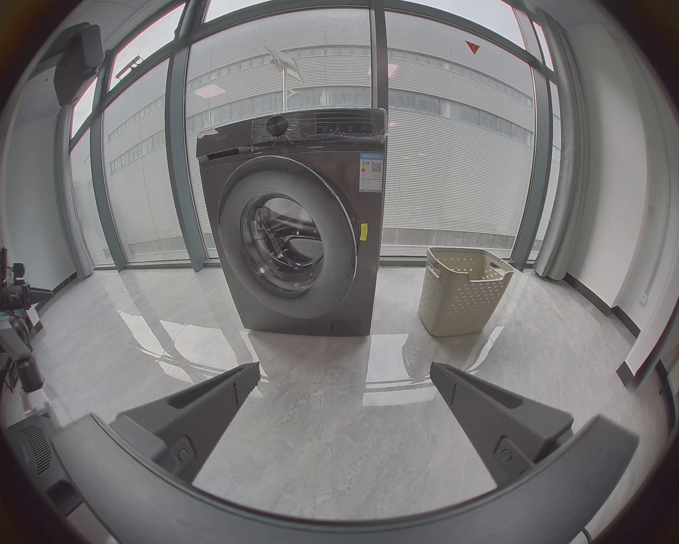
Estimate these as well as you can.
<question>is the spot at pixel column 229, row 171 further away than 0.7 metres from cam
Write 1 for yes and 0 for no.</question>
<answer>0</answer>
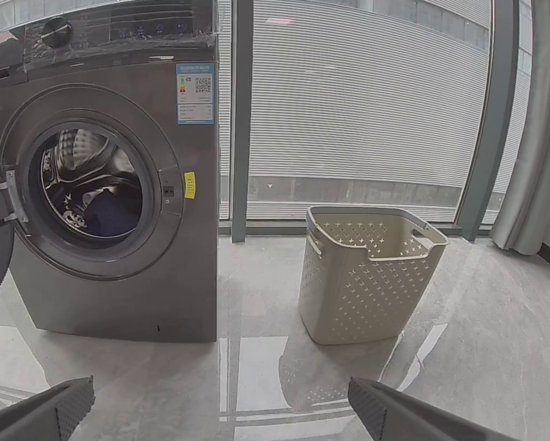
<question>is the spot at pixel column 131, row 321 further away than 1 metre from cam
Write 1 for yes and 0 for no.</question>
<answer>0</answer>
